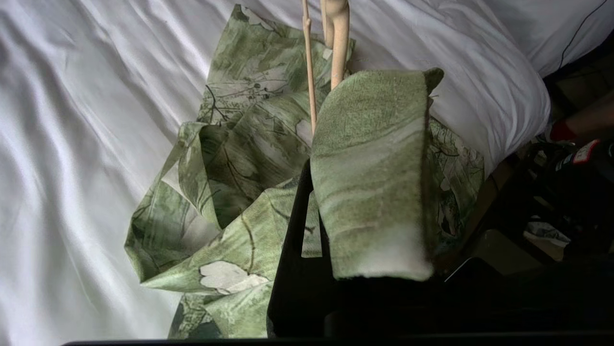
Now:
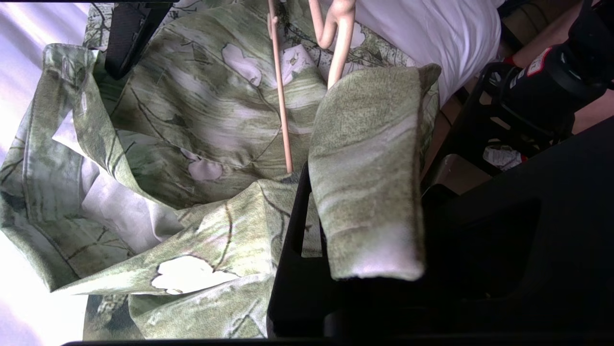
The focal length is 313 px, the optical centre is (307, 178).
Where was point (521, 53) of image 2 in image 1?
[574, 118]
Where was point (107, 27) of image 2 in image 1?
[215, 103]
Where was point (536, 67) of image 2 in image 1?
[582, 156]
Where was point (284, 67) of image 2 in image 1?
hidden
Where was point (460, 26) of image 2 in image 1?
[509, 106]
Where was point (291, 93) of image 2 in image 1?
hidden
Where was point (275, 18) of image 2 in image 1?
hidden
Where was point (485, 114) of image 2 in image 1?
[529, 192]
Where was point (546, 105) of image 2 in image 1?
[590, 193]
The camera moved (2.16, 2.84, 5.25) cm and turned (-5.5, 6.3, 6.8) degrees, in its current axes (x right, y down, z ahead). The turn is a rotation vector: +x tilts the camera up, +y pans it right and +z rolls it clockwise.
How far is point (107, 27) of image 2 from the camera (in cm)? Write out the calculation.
In image 1: (215, 103)
Lens distortion: small
Without the rotation = (215, 103) rotated by (5.5, -6.3, -6.8) degrees = (162, 81)
Parallax in x = 162 - 107 = 55 px
Pixels from centre = 162 - 307 = -145 px
Depth = (focal length · move right - pixels from centre · move ahead) / parallax = (313 · 2.16 - (-145) · 5.25) / 55 = (676.08 - (-761.25)) / 55 = 1437.33 / 55 = 26.1 cm
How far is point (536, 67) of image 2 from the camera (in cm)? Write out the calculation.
In image 1: (582, 156)
Lens distortion: small
Without the rotation = (582, 156) rotated by (5.5, -6.3, -6.8) degrees = (524, 100)
Parallax in y = 100 - 67 = 33 px
Pixels from centre = 100 - 178 = -78 px
Depth = (focal length · move down - pixels from centre · move ahead) / parallax = (313 · 2.84 - (-78) · 5.25) / 33 = (888.92 - (-409.5)) / 33 = 1298.42 / 33 = 39.3 cm
